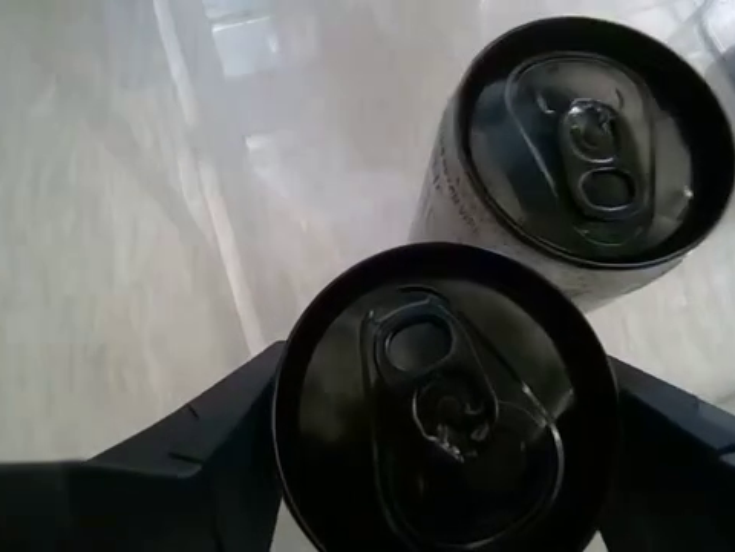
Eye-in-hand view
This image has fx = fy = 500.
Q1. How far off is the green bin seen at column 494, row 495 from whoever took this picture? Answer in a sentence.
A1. I can't tell, because I don't see any green bin.

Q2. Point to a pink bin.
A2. There isn't a pink bin in this view.

Q3. What's the depth to the point at column 65, row 160? Tell me briefly.
A3. 25.7 centimeters, roughly.

Q4. Locate a can with one point.
A4. column 443, row 397

Q5. From where this photo was taken, how far away is the point at column 193, row 393? Tell me briefly.
A5. 22.6 centimeters or so.

